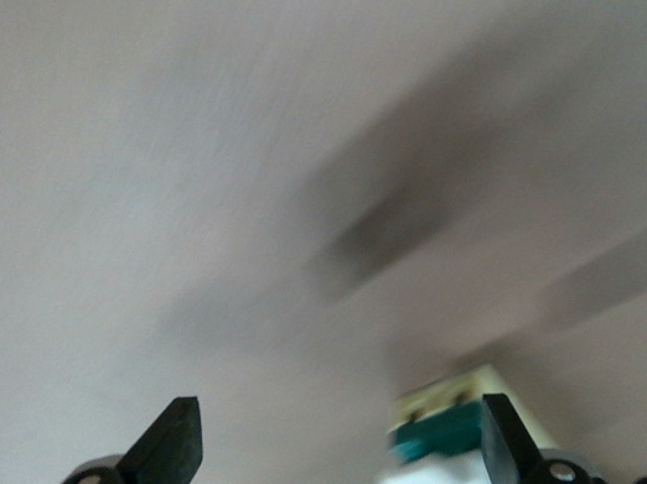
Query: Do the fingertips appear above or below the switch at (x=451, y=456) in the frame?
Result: above
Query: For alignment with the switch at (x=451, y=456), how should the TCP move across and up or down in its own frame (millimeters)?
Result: right: 40 millimeters / down: 27 millimeters
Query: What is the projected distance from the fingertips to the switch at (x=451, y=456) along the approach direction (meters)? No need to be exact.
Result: 0.01 meters
